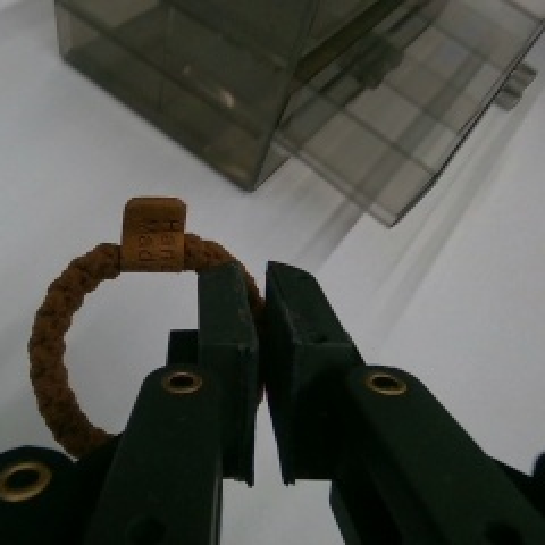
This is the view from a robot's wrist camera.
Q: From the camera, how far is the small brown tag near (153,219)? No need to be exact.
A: Roughly 10 cm.
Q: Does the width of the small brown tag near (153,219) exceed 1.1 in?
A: no
